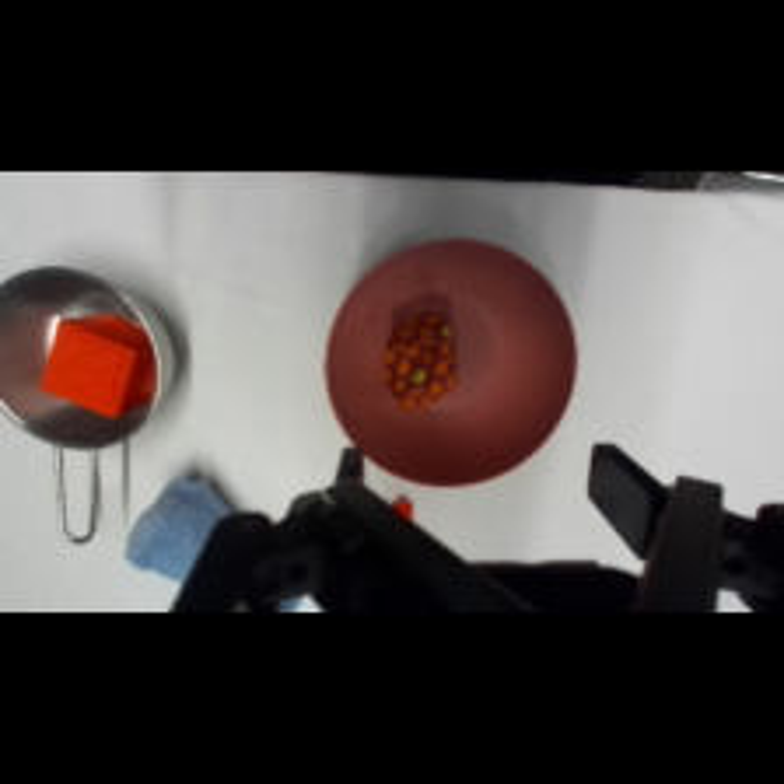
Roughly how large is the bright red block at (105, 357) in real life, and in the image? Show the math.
Actual size ~ 7.1 cm
Opposite edges: (88, 411), (118, 321)
Apparent size = sqrt((118 - 88)**2 + (411 - 321)**2) = 95 px
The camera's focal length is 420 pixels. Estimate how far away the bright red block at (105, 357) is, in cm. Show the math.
Depth = focal length * actual size / apparent size = 420 * 7.1 / 95 = 31.4 cm
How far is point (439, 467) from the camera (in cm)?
32.6
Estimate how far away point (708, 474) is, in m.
0.38
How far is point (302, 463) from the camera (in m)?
0.37
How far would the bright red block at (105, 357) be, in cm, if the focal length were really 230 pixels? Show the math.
Depth = focal length * actual size / apparent size = 230 * 7.1 / 95 = 17.2 cm
